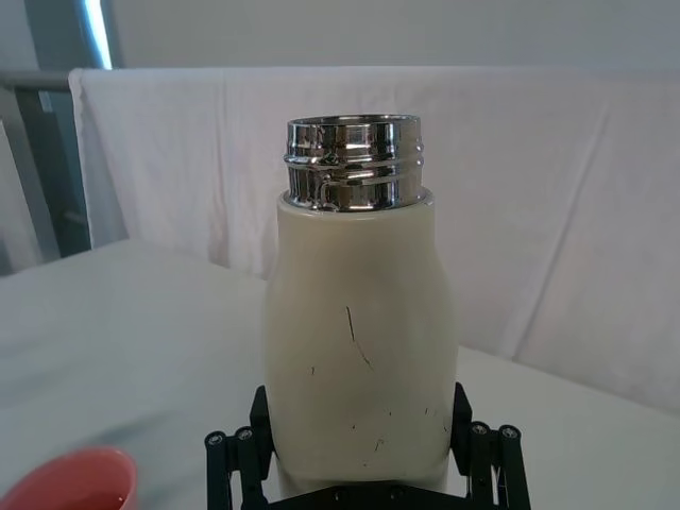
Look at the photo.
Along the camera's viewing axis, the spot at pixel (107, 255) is 28.7 inches out.
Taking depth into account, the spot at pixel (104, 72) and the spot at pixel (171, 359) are 24.7 inches apart.
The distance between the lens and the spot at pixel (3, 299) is 22.8 inches.
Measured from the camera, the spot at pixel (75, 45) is 43.9 inches away.
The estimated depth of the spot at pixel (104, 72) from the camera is 31.0 inches.
